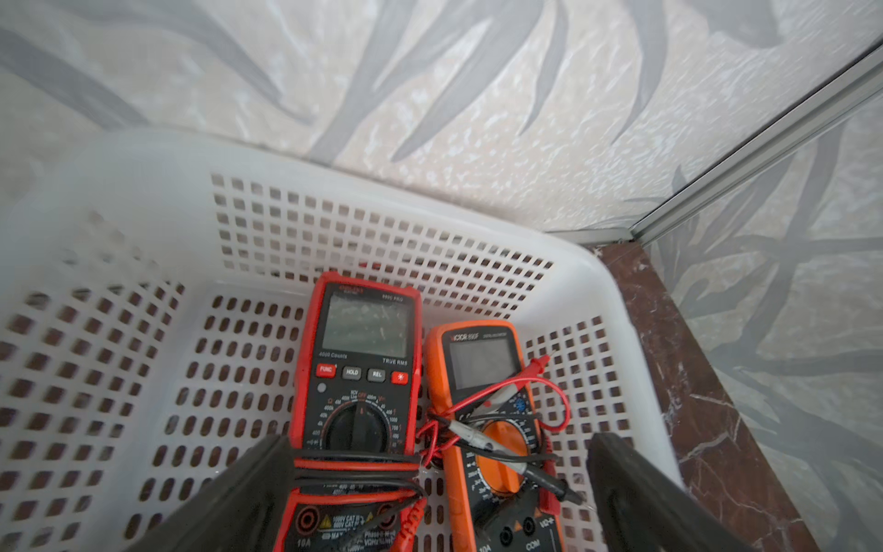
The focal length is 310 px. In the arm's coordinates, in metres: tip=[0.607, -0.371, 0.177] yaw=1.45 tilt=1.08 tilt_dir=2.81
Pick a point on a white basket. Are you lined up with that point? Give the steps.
White basket: pixel (577, 260)
Going straight down, the gripper lands at: (377, 465)
Offset right in the picture ≈ 0.144 m
Offset up in the picture ≈ 0.137 m
Picture right, in the arm's axes = (cos(yaw), sin(yaw)) = (cos(1.45), sin(1.45)) = (0.121, 0.993)
Picture up, in the arm's axes = (-sin(yaw), cos(yaw)) = (-0.993, 0.121)
Move = offset right × picture right + offset up × picture up = 0.144 × (0.121, 0.993) + 0.137 × (-0.993, 0.121) = (-0.119, 0.160) m
Target = tip + move = (0.607, -0.371) + (-0.119, 0.160) = (0.488, -0.211) m
Distance to move = √((-0.119)² + 0.160²) = 0.199 m
Lined up (within 0.02 m)? 0.199 ≥ 0.02, so no
